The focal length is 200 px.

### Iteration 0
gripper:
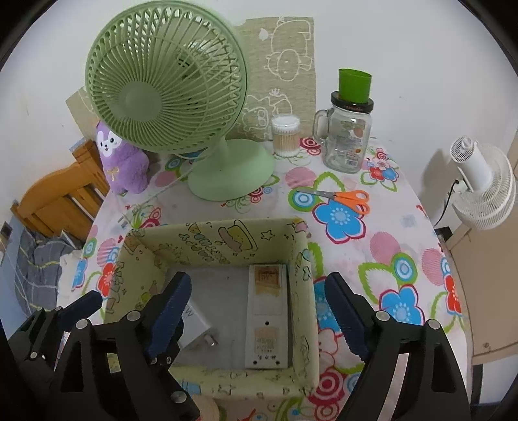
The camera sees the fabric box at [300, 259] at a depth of sixteen centimetres.
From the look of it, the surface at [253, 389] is ten centimetres from the camera.

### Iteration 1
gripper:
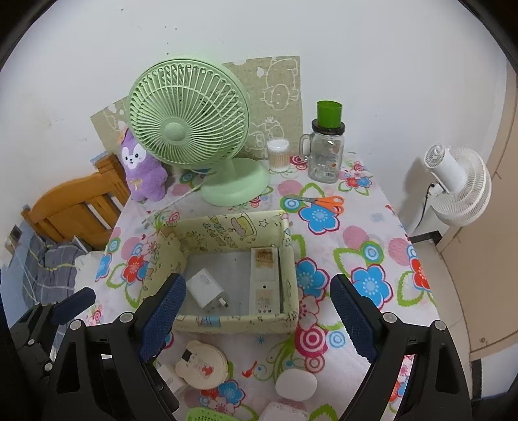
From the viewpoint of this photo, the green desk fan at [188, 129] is twenty-six centimetres away.
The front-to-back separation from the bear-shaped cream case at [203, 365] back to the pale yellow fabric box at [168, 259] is seven centimetres.
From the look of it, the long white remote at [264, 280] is twenty-nine centimetres from the camera.

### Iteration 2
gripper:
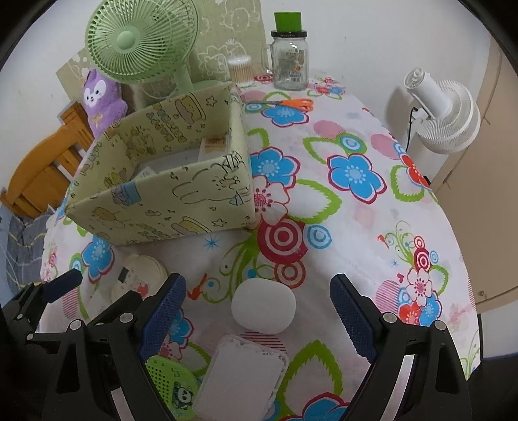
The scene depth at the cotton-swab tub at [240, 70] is thirty-six centimetres.
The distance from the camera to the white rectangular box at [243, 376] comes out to twelve centimetres.
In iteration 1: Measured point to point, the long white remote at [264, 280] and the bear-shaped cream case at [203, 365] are sixteen centimetres apart.
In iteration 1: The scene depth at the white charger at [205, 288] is twenty-nine centimetres.

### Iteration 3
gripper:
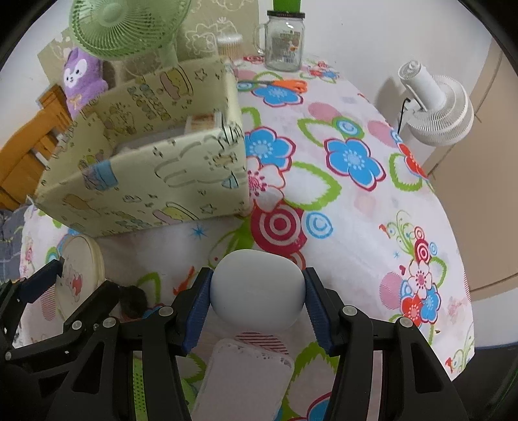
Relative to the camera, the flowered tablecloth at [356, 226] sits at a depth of eighteen centimetres.

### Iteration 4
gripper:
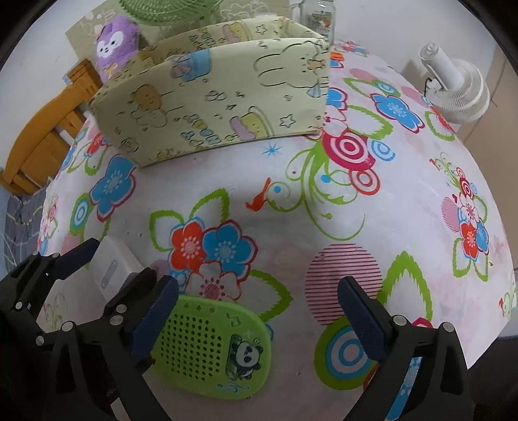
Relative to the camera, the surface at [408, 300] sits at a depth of eleven centimetres.
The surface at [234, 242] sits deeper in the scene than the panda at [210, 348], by four centimetres.

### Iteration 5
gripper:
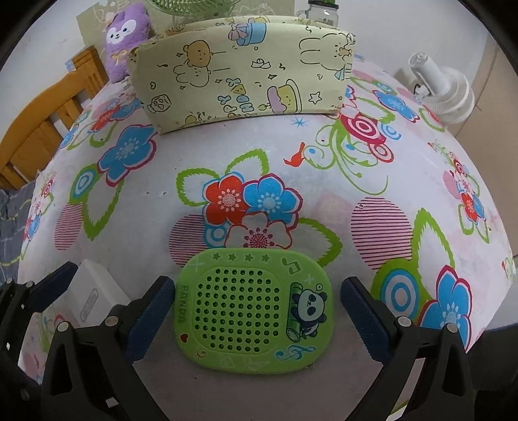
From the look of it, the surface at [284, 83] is fourteen centimetres from the camera.
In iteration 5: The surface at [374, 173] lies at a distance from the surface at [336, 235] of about eight centimetres.
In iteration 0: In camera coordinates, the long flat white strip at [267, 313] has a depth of twenty centimetres.
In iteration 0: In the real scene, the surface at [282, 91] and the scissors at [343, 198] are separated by twenty-five centimetres, point to point.
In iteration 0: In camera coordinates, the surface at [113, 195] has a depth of forty-two centimetres.
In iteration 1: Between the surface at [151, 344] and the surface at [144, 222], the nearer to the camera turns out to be the surface at [151, 344].
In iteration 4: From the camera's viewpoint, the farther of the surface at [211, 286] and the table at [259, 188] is the table at [259, 188].
